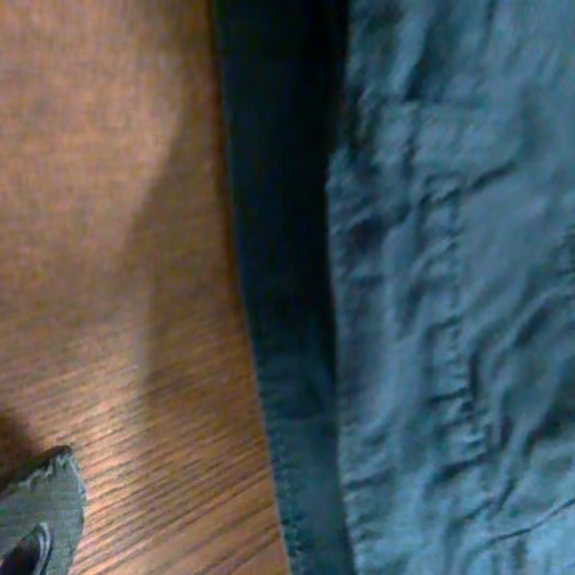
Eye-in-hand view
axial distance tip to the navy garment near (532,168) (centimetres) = 8.4
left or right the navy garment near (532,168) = right
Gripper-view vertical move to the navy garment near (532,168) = up
